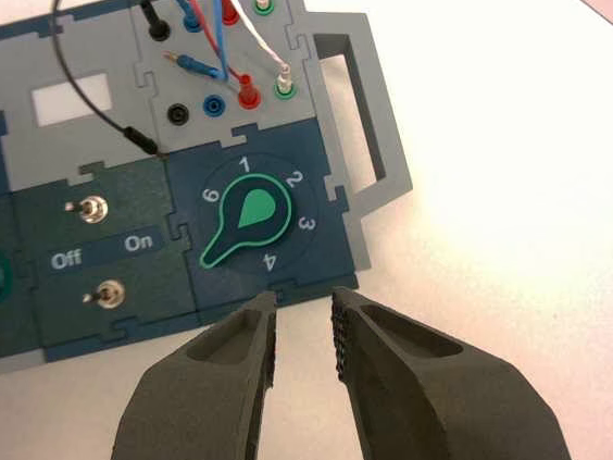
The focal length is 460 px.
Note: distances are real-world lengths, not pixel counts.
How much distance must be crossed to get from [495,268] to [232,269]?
21.3 cm

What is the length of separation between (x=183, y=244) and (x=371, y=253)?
0.508 feet

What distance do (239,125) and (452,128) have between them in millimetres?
184

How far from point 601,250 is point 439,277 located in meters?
0.128

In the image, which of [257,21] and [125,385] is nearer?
[257,21]

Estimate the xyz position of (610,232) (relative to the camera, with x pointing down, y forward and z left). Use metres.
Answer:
(0.002, 0.374, -0.237)

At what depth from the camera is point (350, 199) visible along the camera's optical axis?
28.3 cm

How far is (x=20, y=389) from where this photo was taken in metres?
0.354

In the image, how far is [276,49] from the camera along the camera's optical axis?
0.938 feet

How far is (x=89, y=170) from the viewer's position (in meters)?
0.279

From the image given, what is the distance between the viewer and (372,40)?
0.946ft

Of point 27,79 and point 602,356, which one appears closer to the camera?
point 27,79

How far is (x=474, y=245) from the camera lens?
14.60 inches

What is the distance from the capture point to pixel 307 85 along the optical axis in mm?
285

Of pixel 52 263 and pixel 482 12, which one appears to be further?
pixel 482 12

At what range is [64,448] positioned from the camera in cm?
35.2

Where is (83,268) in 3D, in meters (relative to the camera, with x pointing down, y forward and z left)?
(0.023, 0.275, 0.137)

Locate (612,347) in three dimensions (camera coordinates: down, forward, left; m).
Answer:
(0.091, 0.369, -0.235)

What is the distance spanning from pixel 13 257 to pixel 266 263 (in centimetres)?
15.7

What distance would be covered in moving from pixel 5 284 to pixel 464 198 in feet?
1.085

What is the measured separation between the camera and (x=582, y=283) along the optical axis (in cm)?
37.1
